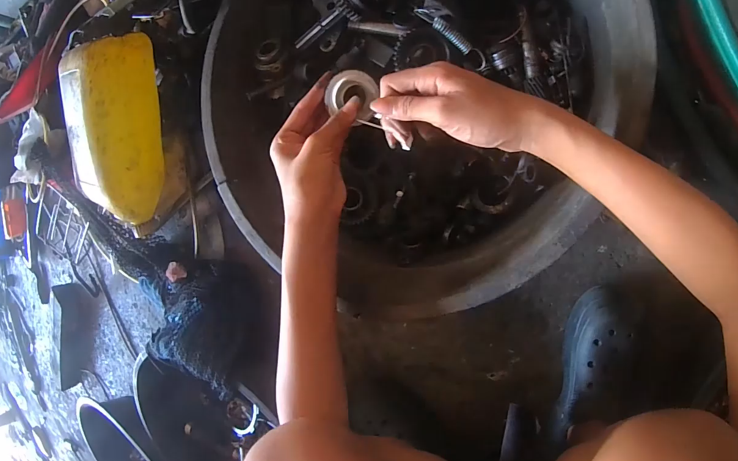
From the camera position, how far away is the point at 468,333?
0.476 meters

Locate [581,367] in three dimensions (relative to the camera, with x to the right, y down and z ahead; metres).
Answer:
(0.239, 0.167, 0.366)

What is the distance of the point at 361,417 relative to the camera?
0.454 m

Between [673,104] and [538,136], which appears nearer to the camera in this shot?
[538,136]

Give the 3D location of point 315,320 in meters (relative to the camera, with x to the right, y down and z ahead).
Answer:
(-0.045, 0.074, 0.299)

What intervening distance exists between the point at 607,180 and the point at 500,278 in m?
0.115

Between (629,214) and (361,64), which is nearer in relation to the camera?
(629,214)

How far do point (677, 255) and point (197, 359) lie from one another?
1.730ft

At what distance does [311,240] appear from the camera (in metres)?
0.295

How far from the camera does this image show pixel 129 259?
56.9 cm

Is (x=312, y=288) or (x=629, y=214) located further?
(x=312, y=288)

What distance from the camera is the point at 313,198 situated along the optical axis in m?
0.290

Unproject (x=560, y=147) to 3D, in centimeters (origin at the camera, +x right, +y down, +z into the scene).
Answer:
(12.1, -5.2, 21.3)

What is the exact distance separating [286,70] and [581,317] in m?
0.450

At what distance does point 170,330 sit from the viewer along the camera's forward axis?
47.4 centimetres

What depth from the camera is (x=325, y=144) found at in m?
0.294

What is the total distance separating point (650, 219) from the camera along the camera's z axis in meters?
0.194

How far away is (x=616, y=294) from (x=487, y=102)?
0.999ft

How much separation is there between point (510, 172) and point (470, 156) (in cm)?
4.6

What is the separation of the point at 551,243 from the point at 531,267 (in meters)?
0.024

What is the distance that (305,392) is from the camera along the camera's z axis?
294mm
